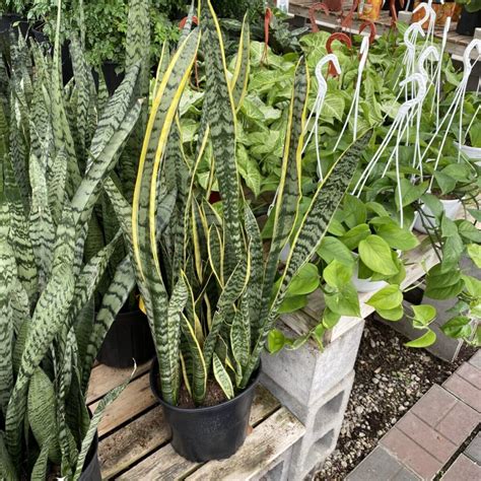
[request] Estimate the distance that separates the tall snake plant leaf at [147, 207] and the white plastic hanger at [320, 106]. Measure in m.
[reply] 0.61 m
[request] Does a 0.4 m opening suffice to grasp the concrete cinder block at [310, 369] across its width?
[reply] yep
[request] Which one is more distant from the lens: the white plastic hanger at [320, 106] or the tall snake plant leaf at [147, 207]?
[reply] the white plastic hanger
[request] Give an estimate of the overall length of the tall snake plant leaf at [147, 207]. Measure in m.
[reply] 0.70 m
